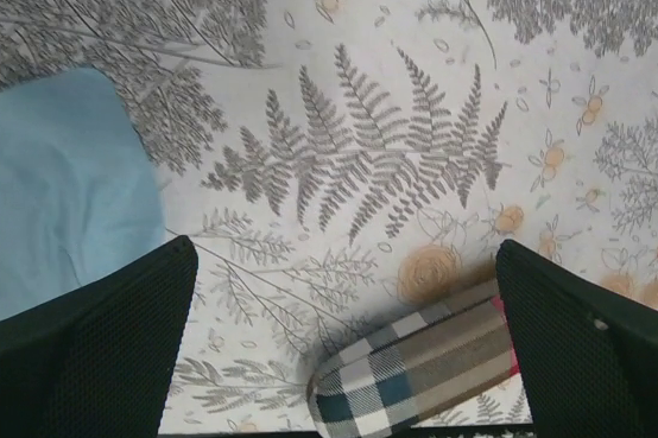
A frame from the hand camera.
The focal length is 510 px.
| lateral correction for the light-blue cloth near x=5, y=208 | left |
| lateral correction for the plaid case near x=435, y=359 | right |
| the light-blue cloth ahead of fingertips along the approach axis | 1.8 in |
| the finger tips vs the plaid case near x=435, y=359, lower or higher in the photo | higher |
